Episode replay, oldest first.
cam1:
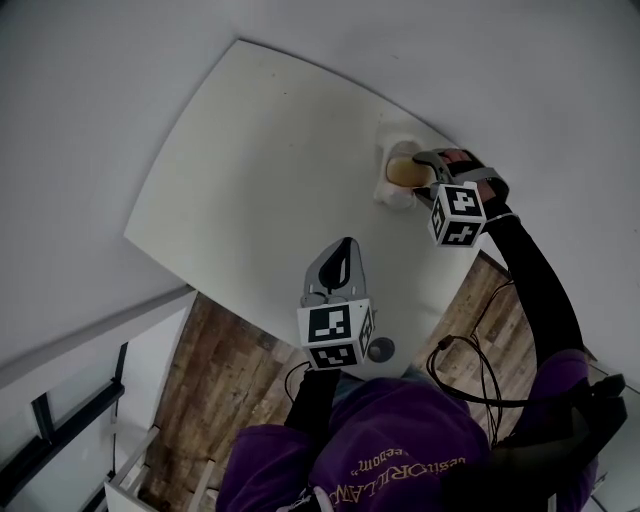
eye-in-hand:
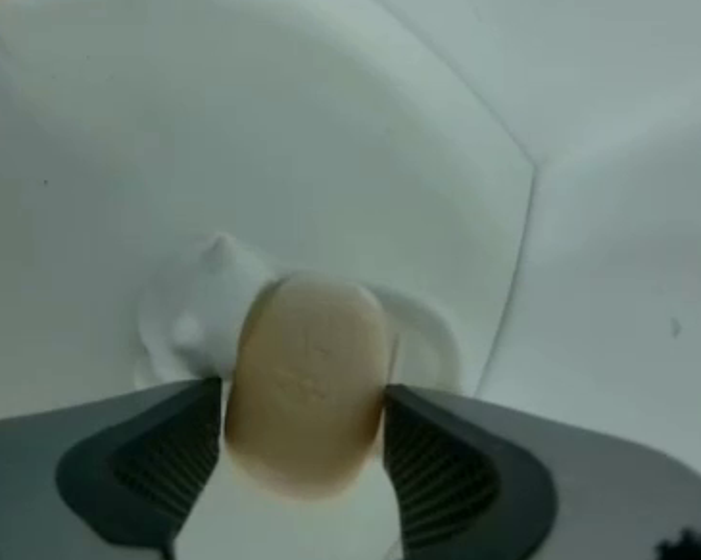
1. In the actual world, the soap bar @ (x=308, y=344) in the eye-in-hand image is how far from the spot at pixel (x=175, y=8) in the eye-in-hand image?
~34.2 cm
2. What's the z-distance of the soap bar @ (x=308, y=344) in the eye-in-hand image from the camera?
~10.1 cm
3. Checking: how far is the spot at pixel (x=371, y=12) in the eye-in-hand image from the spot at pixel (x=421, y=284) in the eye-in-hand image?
~43.9 cm
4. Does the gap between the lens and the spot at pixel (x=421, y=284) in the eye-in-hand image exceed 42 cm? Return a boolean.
False
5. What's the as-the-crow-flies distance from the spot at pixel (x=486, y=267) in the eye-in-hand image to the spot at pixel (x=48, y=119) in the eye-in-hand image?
~40.1 cm
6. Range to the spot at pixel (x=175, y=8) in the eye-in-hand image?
~18.1 cm
